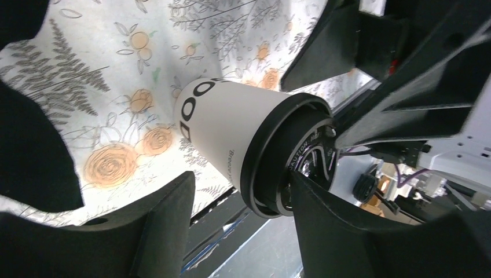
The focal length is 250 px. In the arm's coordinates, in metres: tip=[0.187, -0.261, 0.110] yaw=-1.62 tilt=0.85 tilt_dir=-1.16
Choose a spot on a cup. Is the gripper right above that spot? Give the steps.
Cup: at (226, 131)
Going straight down, the gripper lands at: (243, 172)
Error right in the image: about 0.006 m, ignoring height (the point only appears left of the landing spot because of the viewpoint)
Error up in the image: about 0.018 m
Image right, in the arm's axes = (cos(yaw), sin(yaw)) = (cos(-1.62), sin(-1.62)) = (-0.049, -0.999)
Image up, in the arm's axes = (-sin(yaw), cos(yaw)) = (0.999, -0.049)
Move = error right * image right + error up * image up = 0.006 * (-0.049, -0.999) + 0.018 * (0.999, -0.049) = (0.018, -0.007) m
Goal = tip + move = (0.187, -0.261) + (0.018, -0.007) = (0.205, -0.268) m
Length of the move = sqrt(0.018^2 + (-0.007)^2) = 0.019 m
Lined up (within 0.02 m)? 0.019 < 0.02, so yes
